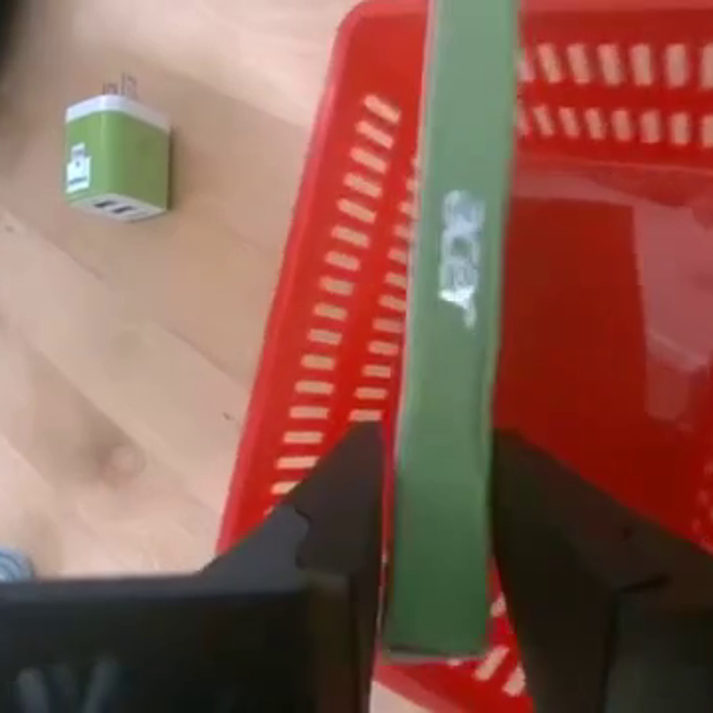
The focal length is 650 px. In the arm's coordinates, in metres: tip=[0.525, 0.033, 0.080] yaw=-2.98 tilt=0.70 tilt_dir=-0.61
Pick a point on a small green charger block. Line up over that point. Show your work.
Small green charger block: at (117, 157)
Going straight down, the gripper lands at: (579, 452)
Error right in the picture ≈ -0.159 m
Error up in the picture ≈ 0.108 m
Picture right, in the arm's axes = (cos(yaw), sin(yaw)) = (cos(-2.98), sin(-2.98)) = (-0.987, -0.161)
Picture up, in the arm's axes = (-sin(yaw), cos(yaw)) = (0.161, -0.987)
Move = error right × picture right + error up × picture up = -0.159 × (-0.987, -0.161) + 0.108 × (0.161, -0.987) = (0.174, -0.081) m
Target = tip + move = (0.525, 0.033) + (0.174, -0.081) = (0.699, -0.048) m
Length of the move = √(0.174² + (-0.081)²) = 0.192 m
Lined up before moving (within 0.02 m)? 0.192 ≥ 0.02, so no
